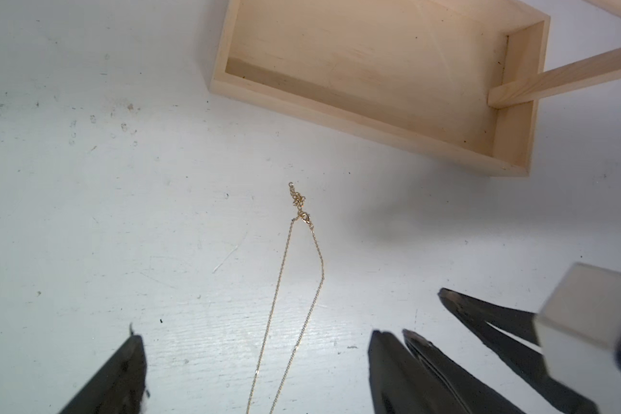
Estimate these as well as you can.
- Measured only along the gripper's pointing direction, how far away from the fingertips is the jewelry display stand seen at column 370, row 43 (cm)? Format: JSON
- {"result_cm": 25.3}
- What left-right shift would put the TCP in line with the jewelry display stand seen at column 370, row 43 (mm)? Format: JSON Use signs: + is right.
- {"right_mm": 99}
